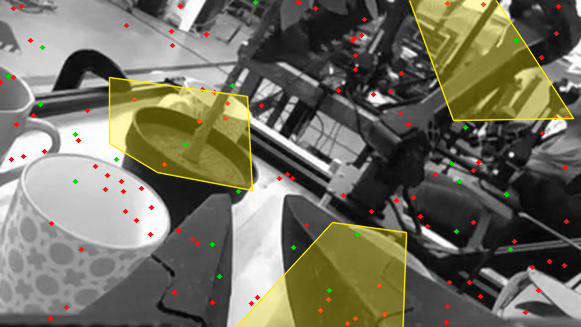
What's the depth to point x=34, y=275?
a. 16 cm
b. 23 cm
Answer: b
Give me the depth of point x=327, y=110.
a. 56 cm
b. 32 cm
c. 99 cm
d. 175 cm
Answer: d
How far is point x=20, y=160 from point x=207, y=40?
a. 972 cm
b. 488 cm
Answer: b
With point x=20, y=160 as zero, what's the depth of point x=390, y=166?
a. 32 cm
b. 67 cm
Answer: a
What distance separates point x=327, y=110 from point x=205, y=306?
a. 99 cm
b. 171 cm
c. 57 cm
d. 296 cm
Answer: b
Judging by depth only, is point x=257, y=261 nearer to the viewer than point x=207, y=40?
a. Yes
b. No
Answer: a
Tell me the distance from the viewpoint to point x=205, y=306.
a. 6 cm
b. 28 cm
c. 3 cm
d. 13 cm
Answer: a
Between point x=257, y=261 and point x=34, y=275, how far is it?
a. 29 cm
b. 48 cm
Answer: a
